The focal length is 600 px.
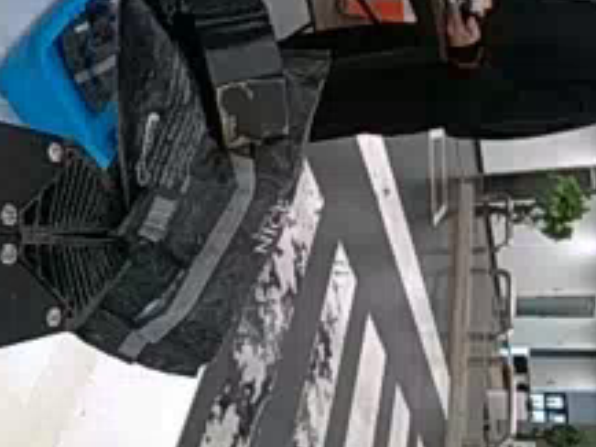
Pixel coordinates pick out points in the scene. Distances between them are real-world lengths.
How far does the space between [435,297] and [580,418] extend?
15.010ft

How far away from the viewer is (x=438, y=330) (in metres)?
6.652

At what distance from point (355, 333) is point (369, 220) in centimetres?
84.6

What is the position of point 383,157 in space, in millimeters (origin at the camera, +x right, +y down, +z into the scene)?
(676, -522, 4728)

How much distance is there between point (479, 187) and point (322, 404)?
21.459ft

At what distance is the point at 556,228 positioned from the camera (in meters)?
8.466

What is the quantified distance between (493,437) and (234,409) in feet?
22.681

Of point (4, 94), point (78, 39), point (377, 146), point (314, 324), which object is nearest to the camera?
point (4, 94)

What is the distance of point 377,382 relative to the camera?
13.493 ft

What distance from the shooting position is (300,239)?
2980mm

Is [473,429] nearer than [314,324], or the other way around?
[314,324]

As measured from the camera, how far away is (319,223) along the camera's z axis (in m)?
3.251

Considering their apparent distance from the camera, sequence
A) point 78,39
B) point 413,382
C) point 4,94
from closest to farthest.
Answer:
point 4,94 → point 78,39 → point 413,382

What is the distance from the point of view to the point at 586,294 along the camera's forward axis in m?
8.872

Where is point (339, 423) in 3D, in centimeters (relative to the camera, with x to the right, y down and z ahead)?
(23.3, 113.1, 334.0)

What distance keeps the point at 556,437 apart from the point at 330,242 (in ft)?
25.947

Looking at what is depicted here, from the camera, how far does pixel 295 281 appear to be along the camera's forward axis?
9.531ft

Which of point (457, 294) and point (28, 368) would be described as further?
point (457, 294)

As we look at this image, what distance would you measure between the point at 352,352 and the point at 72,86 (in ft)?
10.942

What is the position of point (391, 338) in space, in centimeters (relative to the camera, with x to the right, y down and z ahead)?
(72.2, 89.2, 458.1)

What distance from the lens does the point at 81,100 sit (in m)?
0.523

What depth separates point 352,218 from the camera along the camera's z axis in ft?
12.623

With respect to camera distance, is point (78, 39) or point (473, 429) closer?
point (78, 39)
